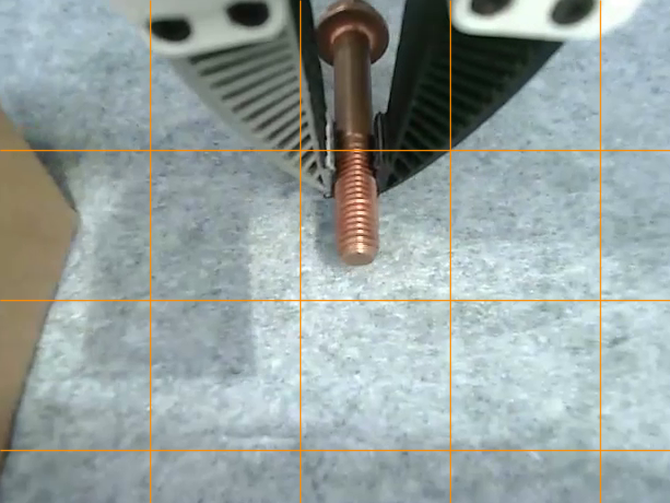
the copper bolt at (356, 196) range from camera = 0.115 m
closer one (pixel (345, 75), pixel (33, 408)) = pixel (33, 408)
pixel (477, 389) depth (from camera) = 0.108 m
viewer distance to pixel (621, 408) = 0.108 m
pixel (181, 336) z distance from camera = 0.110 m
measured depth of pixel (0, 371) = 0.094 m
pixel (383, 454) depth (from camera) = 0.100 m
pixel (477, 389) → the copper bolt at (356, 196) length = 0.051 m
